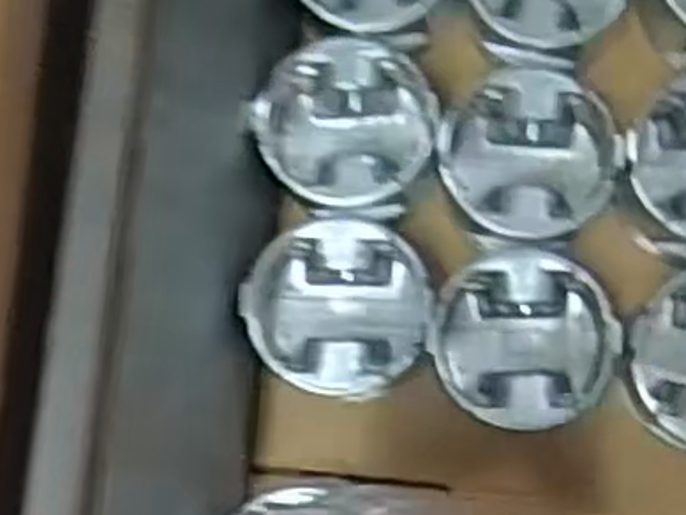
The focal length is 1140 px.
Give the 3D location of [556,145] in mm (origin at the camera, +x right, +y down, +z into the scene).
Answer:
(132, -70, 696)

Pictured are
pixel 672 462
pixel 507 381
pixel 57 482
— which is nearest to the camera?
pixel 57 482

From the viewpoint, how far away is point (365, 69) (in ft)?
2.219

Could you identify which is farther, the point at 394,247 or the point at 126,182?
the point at 394,247

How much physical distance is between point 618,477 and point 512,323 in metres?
0.127

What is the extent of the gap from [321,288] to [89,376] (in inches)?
10.29

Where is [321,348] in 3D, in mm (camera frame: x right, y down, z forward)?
(-11, 51, 647)

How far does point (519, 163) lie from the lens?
2.291 ft

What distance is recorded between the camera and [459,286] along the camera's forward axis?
2.147 ft

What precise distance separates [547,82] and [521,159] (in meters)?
0.064

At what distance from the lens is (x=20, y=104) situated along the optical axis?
0.496 m

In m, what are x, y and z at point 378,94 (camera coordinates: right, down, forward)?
(0.022, -0.101, 0.703)

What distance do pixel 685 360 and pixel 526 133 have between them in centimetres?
17.1

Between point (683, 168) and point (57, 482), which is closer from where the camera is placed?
point (57, 482)

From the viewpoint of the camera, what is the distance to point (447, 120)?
25.50 inches

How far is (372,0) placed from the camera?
683 mm

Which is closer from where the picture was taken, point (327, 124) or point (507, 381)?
point (507, 381)

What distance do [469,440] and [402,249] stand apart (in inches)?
5.57

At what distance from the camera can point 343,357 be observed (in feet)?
2.107

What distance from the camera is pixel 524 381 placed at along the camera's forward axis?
62.9 cm

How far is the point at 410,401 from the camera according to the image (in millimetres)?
718

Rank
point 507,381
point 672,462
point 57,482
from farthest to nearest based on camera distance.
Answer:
1. point 672,462
2. point 507,381
3. point 57,482

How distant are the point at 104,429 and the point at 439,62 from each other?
37.3 cm
